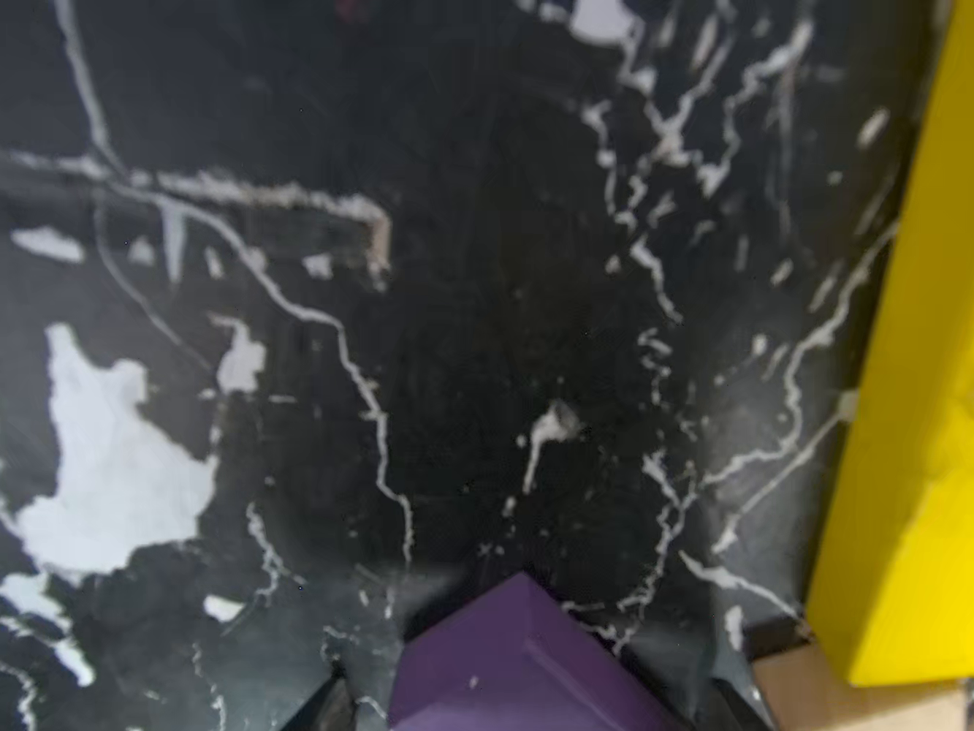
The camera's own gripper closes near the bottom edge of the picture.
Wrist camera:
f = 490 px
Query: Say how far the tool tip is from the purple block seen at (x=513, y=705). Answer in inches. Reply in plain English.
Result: Measured from the fingertips, the purple block seen at (x=513, y=705) is 0.9 inches away.
